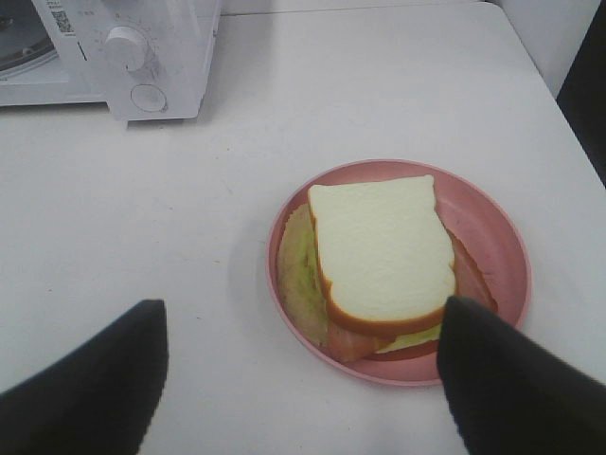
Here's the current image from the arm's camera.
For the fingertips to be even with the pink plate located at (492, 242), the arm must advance 11 inches.
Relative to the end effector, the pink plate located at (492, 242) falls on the right.
